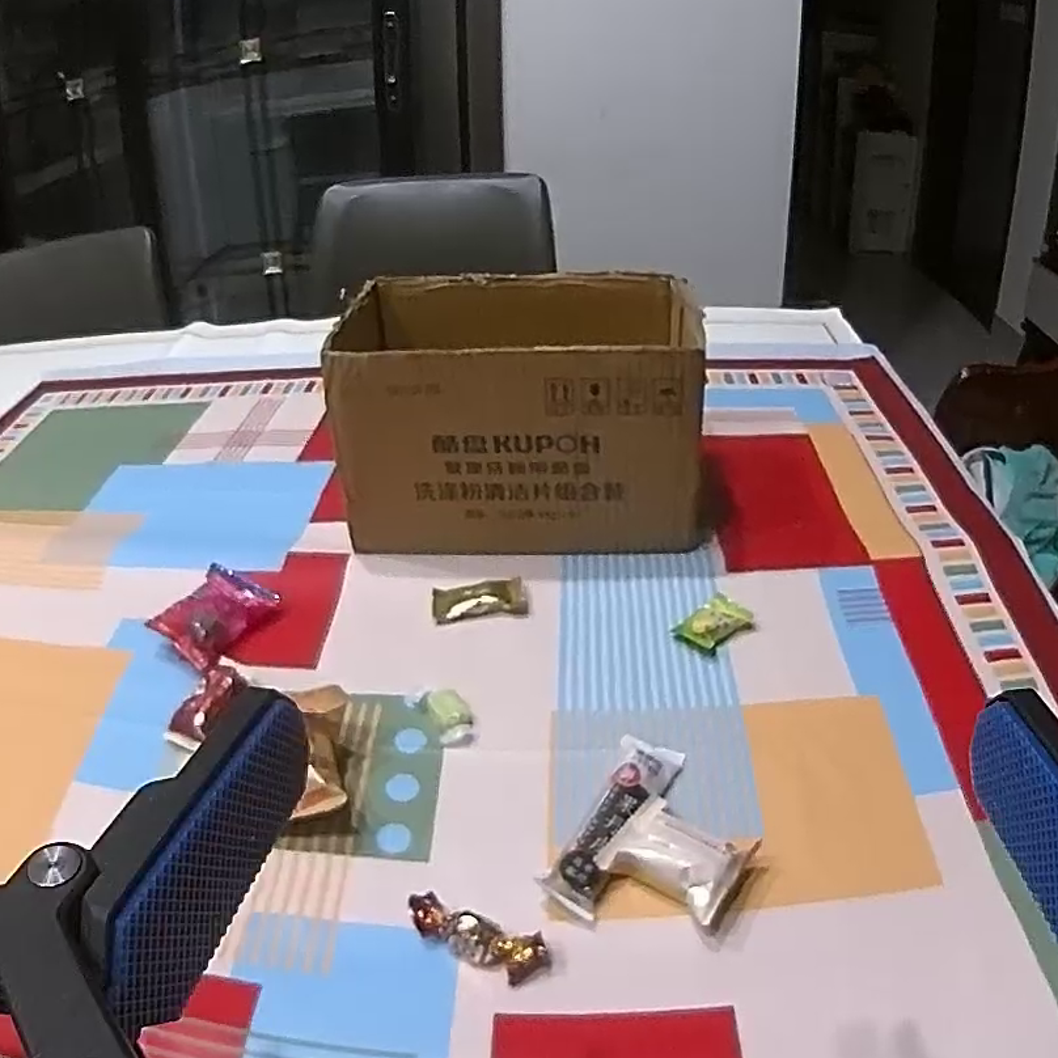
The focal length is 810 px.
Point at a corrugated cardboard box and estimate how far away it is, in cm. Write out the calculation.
Pixel: (500, 417)
Endpoints: (329, 413), (701, 413)
Apparent size = 701 - 329 = 372 px
Actual size: about 23.0 cm
Depth = focal length * actual size / apparent size = 810 * 23.0 / 372 = 50.1 cm
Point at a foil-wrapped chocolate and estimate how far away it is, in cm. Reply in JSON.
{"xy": [472, 936], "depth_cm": 28.7}
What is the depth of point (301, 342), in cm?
87.6
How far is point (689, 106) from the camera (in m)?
1.53
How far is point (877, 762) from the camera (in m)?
0.39
